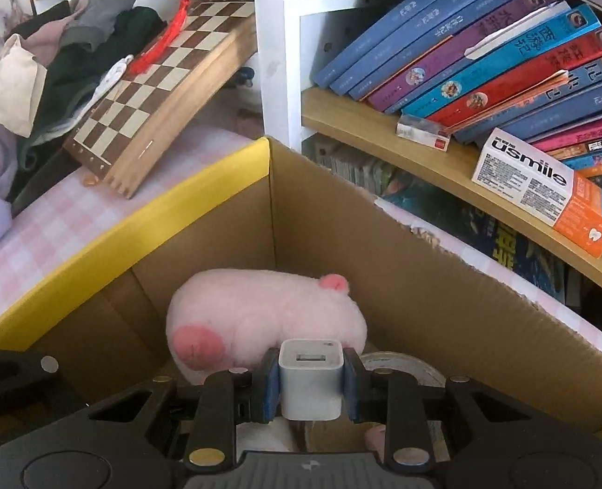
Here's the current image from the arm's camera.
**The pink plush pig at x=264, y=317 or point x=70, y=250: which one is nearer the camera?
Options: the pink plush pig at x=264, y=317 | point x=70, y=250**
the pink plush pig at x=264, y=317

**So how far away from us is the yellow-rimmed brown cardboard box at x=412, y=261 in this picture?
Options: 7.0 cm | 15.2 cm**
15.2 cm

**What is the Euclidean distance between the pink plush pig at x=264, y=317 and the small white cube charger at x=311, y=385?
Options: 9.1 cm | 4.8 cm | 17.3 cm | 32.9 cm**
4.8 cm

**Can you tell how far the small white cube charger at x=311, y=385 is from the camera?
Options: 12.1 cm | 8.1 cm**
12.1 cm

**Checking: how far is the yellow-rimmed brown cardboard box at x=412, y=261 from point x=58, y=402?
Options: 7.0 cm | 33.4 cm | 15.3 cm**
15.3 cm

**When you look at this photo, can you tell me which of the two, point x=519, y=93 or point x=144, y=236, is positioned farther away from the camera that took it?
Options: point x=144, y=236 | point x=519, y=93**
point x=519, y=93

